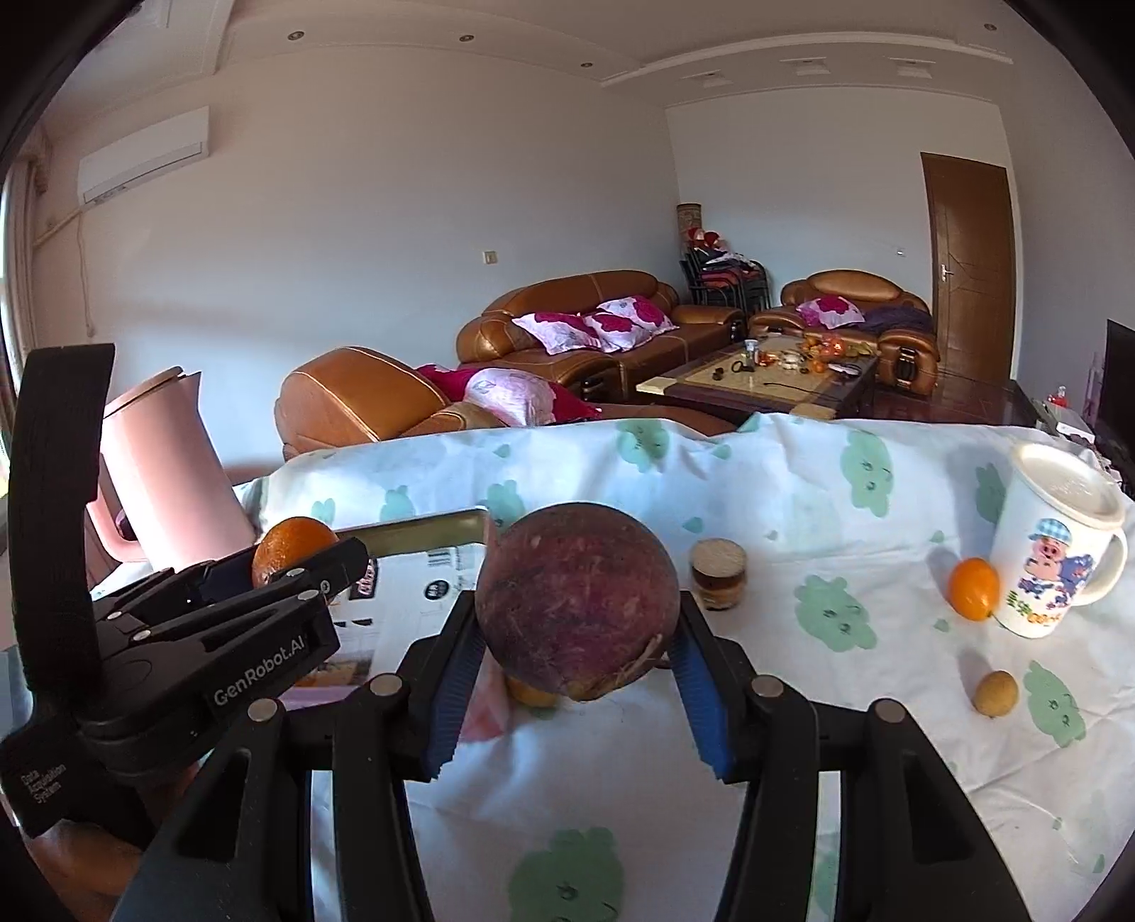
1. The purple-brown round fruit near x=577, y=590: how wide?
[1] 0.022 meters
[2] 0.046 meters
2
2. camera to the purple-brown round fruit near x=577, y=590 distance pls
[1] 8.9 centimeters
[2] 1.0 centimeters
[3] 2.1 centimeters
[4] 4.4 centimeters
1
